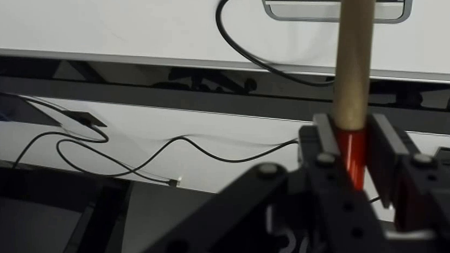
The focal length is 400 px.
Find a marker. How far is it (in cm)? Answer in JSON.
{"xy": [358, 24], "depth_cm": 14.9}
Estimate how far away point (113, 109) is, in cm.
84.6
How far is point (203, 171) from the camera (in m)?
1.157
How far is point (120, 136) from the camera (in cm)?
100.3
